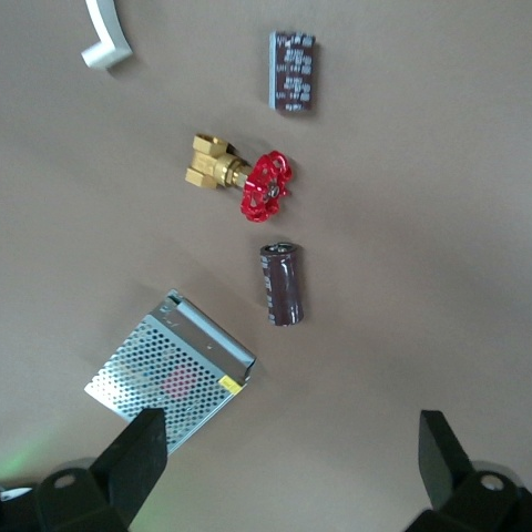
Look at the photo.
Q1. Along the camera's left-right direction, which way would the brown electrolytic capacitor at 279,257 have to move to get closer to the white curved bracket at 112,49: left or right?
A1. left

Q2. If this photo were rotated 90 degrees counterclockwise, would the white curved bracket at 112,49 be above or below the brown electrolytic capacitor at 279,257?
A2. below

